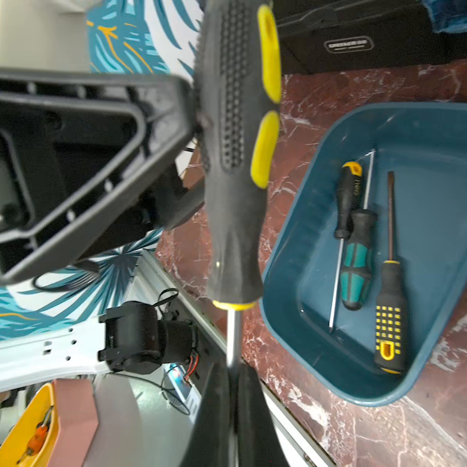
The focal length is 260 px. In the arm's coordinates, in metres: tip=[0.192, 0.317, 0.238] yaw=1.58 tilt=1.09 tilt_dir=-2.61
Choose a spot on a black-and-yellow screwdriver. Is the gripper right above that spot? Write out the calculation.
Black-and-yellow screwdriver: pixel (391, 333)
Going straight down, the gripper lands at: (399, 365)
Gap right in the image ≈ -0.002 m
Gap up in the image ≈ 0.024 m
Image right, in the arm's axes = (cos(yaw), sin(yaw)) = (cos(1.58), sin(1.58)) = (-0.009, 1.000)
Image up, in the arm's axes = (-sin(yaw), cos(yaw)) = (-1.000, -0.009)
Move = gap right × image right + gap up × image up = -0.002 × (-0.009, 1.000) + 0.024 × (-1.000, -0.009) = (-0.024, -0.002) m
Target = tip + move = (0.192, 0.317) + (-0.024, -0.002) = (0.168, 0.315) m
Distance to move = √((-0.024)² + (-0.002)²) = 0.024 m
Lined up (within 0.02 m)? 0.024 ≥ 0.02, so no
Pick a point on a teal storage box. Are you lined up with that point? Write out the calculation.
Teal storage box: pixel (451, 148)
Going straight down, the gripper lands at: (399, 365)
Gap right in the image ≈ 0.080 m
Gap up in the image ≈ 0.175 m
Image right, in the arm's axes = (cos(yaw), sin(yaw)) = (cos(1.58), sin(1.58)) = (-0.009, 1.000)
Image up, in the arm's axes = (-sin(yaw), cos(yaw)) = (-1.000, -0.009)
Move = gap right × image right + gap up × image up = 0.080 × (-0.009, 1.000) + 0.175 × (-1.000, -0.009) = (-0.176, 0.078) m
Target = tip + move = (0.192, 0.317) + (-0.176, 0.078) = (0.016, 0.395) m
Distance to move = √((-0.176)² + 0.078²) = 0.193 m
Lined up (within 0.02 m)? 0.193 ≥ 0.02, so no
